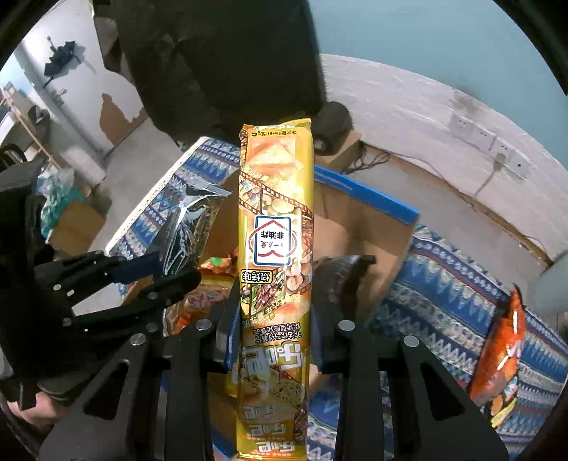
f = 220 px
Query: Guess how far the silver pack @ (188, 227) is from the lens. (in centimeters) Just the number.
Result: 16
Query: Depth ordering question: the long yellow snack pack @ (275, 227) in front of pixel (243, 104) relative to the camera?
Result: Yep.
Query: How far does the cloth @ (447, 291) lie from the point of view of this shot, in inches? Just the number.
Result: 9
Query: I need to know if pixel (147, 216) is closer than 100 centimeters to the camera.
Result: Yep.
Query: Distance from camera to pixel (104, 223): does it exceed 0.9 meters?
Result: Yep.
